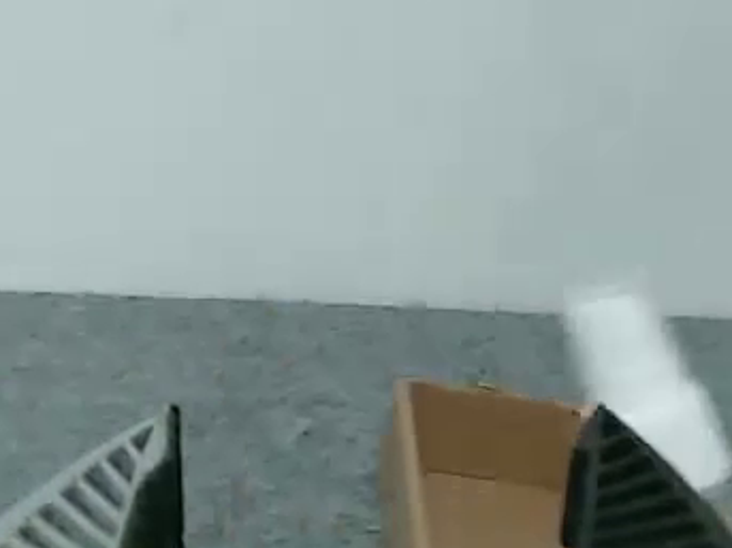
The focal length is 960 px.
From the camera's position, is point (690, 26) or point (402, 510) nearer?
point (402, 510)

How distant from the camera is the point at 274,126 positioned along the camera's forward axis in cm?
62.6

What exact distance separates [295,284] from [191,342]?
0.368 ft

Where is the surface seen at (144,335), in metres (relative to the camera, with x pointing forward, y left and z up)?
(0.598, 0.140, -0.039)

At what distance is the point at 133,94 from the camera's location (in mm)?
596

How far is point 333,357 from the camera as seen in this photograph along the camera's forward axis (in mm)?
613

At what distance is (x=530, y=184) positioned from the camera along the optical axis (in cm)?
68.4

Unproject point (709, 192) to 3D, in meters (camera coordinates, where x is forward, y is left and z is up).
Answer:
(0.711, -0.244, 0.058)

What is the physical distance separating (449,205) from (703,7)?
20.2cm

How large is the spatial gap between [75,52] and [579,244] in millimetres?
379

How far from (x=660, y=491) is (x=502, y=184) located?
0.584m

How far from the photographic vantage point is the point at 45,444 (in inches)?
19.58

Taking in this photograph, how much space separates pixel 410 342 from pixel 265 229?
12.7cm

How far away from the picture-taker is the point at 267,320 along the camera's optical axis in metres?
0.634

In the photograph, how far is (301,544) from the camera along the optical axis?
477mm

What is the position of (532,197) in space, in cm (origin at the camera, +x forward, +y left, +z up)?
(69.0, -11.7, 5.4)

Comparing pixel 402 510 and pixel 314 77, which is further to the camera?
pixel 314 77

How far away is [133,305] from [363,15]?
0.237 m

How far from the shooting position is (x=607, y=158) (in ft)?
2.240

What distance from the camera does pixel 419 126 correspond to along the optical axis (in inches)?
25.38

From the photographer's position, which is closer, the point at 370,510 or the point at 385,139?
the point at 370,510
